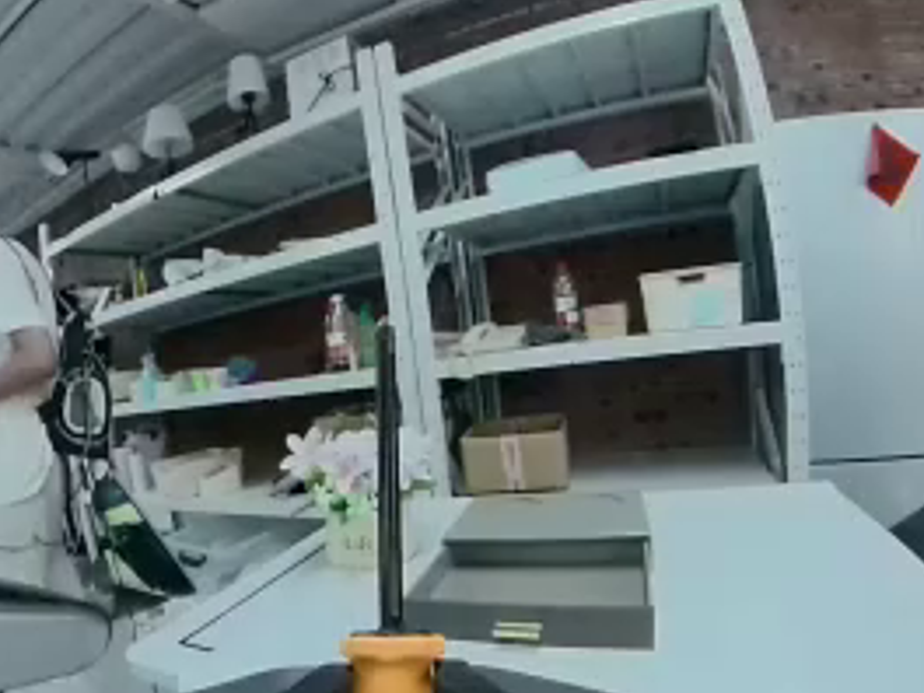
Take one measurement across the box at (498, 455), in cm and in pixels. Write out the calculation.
Actual size ≈ 27.6 cm
Opposite edges: (463, 458), (564, 452)
Size in the image = √((564 − 463)² + (458 − 452)²) = 101 px
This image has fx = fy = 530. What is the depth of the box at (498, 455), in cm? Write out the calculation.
Depth = focal length × actual size / size in the image = 530 × 27.6 / 101 = 144.8 cm
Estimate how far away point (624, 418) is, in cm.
185.7
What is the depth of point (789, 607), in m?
0.409
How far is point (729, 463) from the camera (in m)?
1.473
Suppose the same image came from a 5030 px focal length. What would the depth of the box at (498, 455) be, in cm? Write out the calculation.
Depth = focal length × actual size / size in the image = 5030 × 27.6 / 101 = 1374.5 cm
